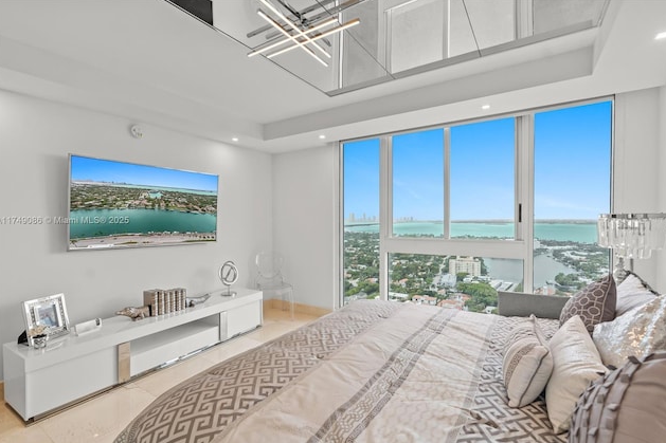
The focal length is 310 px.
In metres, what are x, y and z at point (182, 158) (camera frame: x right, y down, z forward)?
(-1.77, -0.75, 3.66)

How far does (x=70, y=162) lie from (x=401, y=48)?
9.25ft

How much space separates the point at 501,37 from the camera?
1841 mm

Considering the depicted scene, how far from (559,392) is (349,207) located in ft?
11.2

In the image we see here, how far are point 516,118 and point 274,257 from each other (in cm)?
358

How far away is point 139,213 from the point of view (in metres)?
3.17

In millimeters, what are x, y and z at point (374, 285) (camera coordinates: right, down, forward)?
(549, 863, 4175)

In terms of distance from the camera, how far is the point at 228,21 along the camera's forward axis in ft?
5.83

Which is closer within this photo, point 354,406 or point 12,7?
point 354,406

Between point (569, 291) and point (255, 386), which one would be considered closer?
point (255, 386)

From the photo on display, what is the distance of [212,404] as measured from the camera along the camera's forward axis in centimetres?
111

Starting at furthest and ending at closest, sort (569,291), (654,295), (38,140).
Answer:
(569,291), (38,140), (654,295)

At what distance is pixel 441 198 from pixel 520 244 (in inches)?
37.7

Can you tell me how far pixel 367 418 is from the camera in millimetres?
1100

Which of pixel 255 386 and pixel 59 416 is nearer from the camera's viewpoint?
pixel 255 386

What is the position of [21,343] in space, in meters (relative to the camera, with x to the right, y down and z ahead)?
(-2.27, 0.89, 2.28)

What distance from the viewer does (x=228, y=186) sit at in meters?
4.18

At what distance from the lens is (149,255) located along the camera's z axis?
10.9 ft

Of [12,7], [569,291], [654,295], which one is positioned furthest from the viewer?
[569,291]

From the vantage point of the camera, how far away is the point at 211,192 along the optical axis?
12.6 ft

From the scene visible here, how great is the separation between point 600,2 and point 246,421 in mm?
2438

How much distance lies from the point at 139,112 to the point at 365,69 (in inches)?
88.9

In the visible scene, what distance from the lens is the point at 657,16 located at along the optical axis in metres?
1.56
